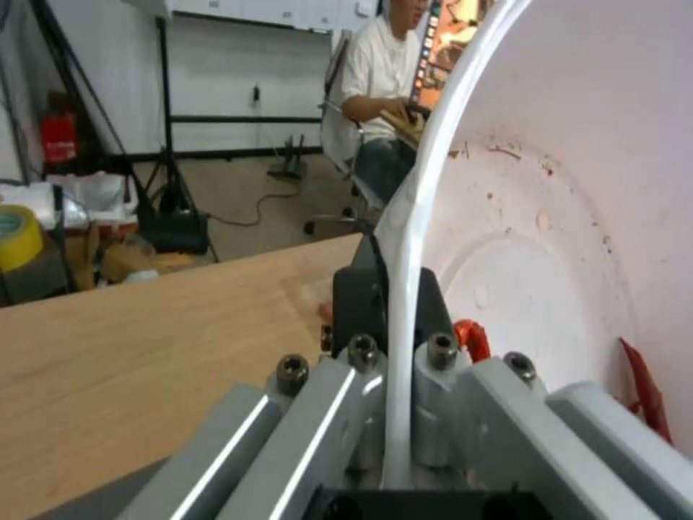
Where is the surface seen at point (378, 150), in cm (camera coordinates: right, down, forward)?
(17.4, -43.9, 185.8)

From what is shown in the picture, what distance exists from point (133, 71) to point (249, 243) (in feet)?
4.09

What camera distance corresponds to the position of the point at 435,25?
121.6 centimetres

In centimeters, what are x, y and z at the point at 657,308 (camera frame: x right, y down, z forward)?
(17.3, 2.0, 19.4)

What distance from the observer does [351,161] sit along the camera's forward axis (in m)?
1.96

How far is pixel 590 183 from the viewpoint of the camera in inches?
8.10

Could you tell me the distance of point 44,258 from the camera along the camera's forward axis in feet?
2.40

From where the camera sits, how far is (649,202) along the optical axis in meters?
0.19

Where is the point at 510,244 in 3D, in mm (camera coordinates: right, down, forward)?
(99, -8, 210)

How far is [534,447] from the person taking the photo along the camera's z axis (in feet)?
0.22

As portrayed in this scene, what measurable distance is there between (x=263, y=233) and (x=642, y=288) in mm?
2205

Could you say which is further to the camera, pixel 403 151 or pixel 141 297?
pixel 403 151

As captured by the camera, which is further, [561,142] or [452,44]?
[452,44]

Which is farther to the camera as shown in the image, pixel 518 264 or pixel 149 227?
pixel 149 227

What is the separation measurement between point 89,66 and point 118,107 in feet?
0.76

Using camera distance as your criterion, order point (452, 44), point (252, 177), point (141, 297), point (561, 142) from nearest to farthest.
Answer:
point (561, 142)
point (141, 297)
point (452, 44)
point (252, 177)

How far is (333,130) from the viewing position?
79.62 inches

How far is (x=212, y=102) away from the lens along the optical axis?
269.7 centimetres

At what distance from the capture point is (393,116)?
1576mm

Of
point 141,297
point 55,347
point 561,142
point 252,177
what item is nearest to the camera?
point 561,142

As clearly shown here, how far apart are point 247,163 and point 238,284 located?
8.089ft

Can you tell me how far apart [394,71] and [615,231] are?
75.56 inches

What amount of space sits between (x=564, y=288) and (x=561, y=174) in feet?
0.17
